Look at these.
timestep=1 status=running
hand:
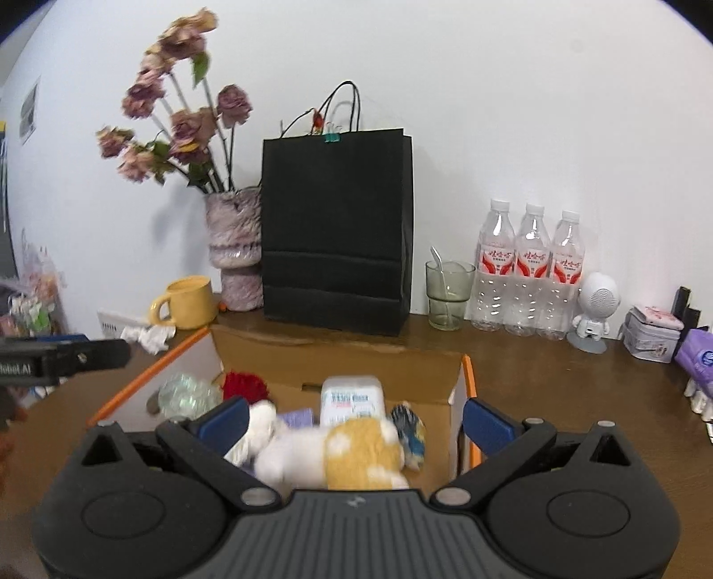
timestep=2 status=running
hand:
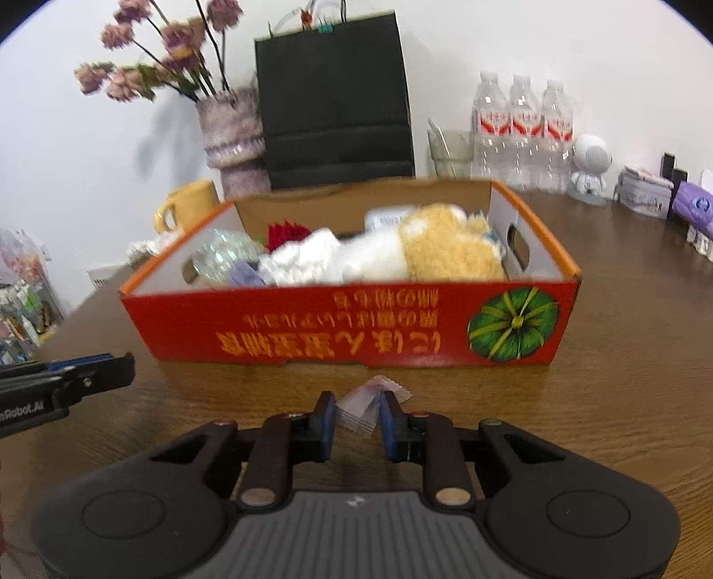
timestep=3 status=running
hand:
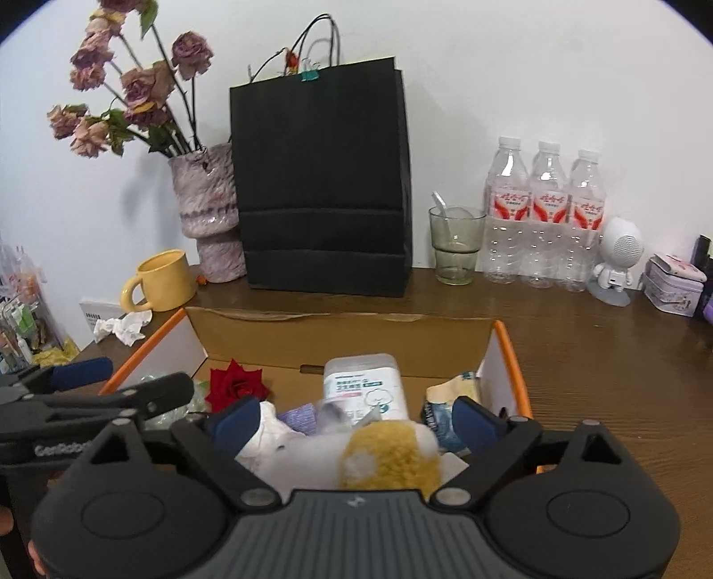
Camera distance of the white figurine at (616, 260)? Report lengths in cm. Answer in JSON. {"estimate_cm": 39.1}
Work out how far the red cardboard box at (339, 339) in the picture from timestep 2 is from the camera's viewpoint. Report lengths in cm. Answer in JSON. {"estimate_cm": 21.0}
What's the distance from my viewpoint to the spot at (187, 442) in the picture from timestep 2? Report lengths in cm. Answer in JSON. {"estimate_cm": 7.5}
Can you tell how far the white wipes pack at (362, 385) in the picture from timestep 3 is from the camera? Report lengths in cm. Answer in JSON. {"estimate_cm": 25.8}
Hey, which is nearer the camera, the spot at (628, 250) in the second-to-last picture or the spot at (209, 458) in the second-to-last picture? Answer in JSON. {"estimate": "spot at (209, 458) in the second-to-last picture"}
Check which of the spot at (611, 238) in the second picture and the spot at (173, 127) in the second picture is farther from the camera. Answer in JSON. {"estimate": "spot at (173, 127) in the second picture"}
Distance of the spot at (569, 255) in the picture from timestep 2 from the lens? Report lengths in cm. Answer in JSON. {"estimate_cm": 32.9}
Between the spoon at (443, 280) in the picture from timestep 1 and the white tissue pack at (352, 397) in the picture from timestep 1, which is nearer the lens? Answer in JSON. {"estimate": "white tissue pack"}
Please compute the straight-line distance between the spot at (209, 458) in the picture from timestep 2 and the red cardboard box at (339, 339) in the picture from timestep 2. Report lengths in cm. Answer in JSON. {"estimate_cm": 14.5}
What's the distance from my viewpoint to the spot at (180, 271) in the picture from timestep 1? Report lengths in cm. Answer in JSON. {"estimate_cm": 80.9}
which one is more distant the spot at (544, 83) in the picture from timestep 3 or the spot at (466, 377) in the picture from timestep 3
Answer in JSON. {"estimate": "spot at (544, 83) in the picture from timestep 3"}
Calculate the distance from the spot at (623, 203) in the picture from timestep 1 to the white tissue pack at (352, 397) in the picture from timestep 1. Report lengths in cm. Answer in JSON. {"estimate_cm": 56.4}
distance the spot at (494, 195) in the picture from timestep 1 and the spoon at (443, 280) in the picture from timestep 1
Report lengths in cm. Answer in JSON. {"estimate_cm": 18.1}
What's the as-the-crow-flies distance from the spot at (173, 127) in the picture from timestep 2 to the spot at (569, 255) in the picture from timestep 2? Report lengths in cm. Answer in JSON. {"estimate_cm": 85.8}
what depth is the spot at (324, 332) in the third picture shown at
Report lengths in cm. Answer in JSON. {"estimate_cm": 31.6}
